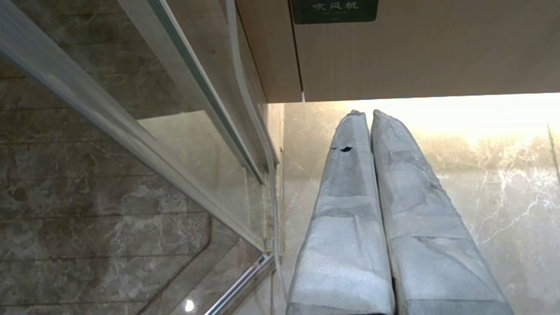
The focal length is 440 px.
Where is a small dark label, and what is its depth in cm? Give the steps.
Position in the image: (343, 8)
Edges: (292, 10), (377, 7)
Span in pixels = √((377 − 292)² + (10 − 7)²) = 85 px
True span ≈ 9.7 cm
Distance from the camera = focal length × true span ÷ span in pixels = 440 × 9.7 ÷ 85 = 50.2 cm
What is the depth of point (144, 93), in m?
0.31
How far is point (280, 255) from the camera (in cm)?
85.9
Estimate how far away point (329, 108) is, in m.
0.97
